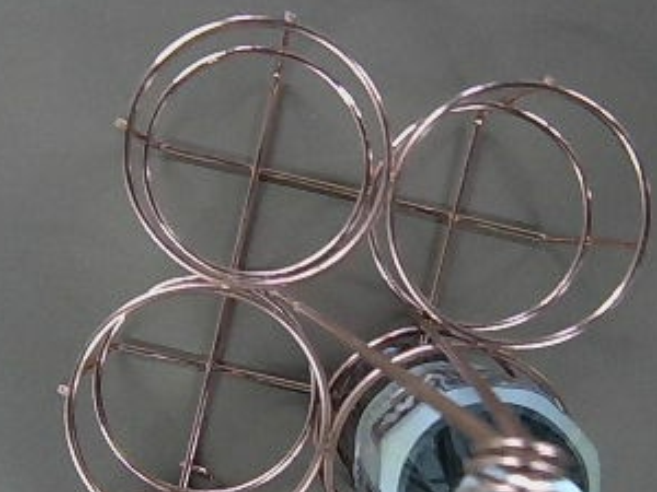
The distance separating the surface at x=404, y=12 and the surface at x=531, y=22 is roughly 0.055 m.
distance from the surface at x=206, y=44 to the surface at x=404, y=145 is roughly 0.095 m
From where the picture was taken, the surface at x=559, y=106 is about 0.455 m away.
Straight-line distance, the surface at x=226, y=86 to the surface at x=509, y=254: 0.144 m.
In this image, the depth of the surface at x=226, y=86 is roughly 0.441 m.
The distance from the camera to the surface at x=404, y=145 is 0.450 m.
